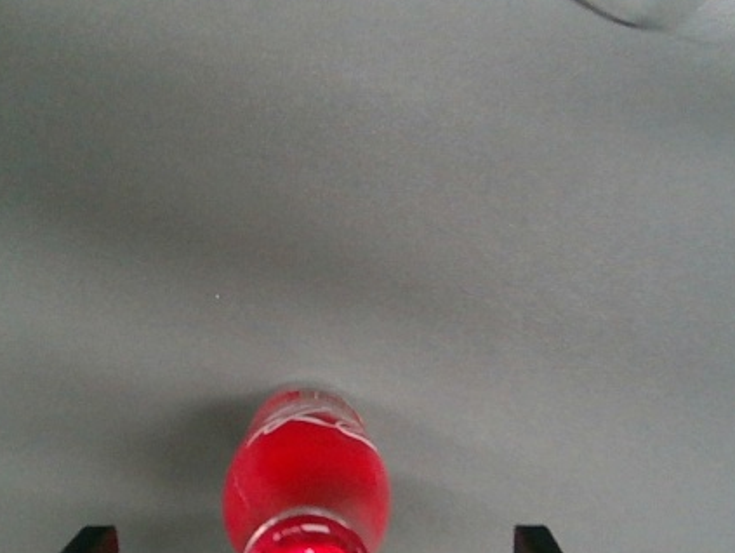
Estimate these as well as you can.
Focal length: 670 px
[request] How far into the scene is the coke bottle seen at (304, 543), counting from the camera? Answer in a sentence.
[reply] The coke bottle seen at (304, 543) appears at a camera distance of 13.1 centimeters.
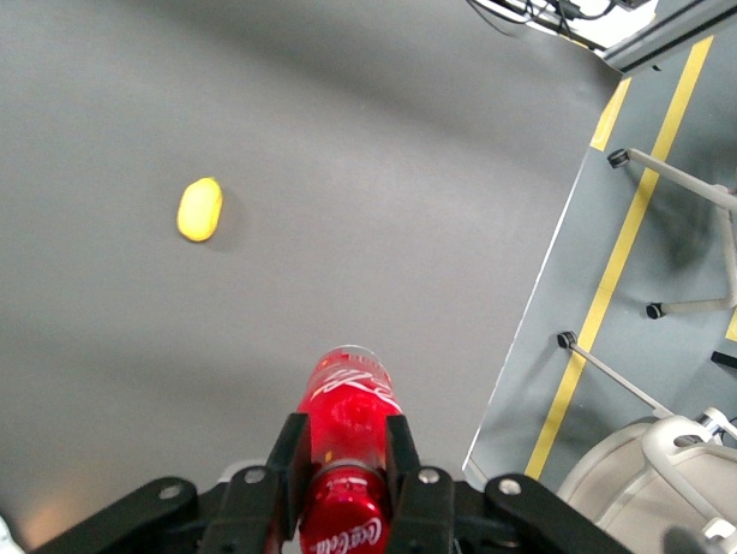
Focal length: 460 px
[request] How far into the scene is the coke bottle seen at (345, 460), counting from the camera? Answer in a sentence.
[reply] The coke bottle seen at (345, 460) appears at a camera distance of 13.8 centimeters.
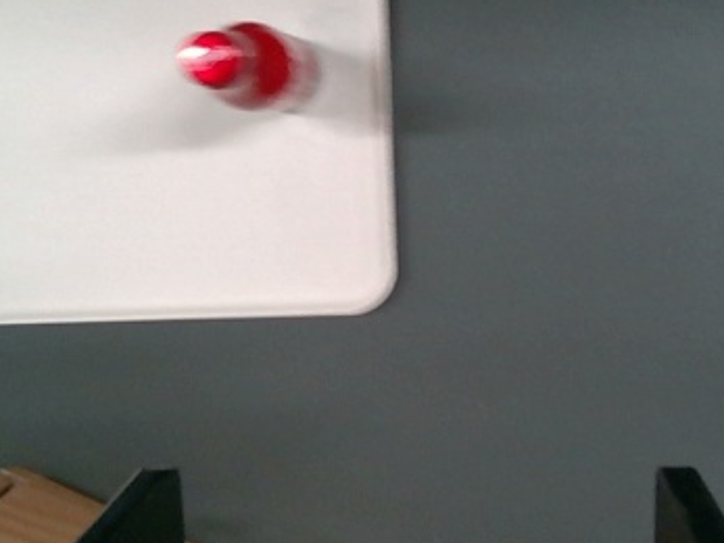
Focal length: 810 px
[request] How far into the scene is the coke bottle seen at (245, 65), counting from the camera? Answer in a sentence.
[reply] The coke bottle seen at (245, 65) appears at a camera distance of 42.5 centimeters.
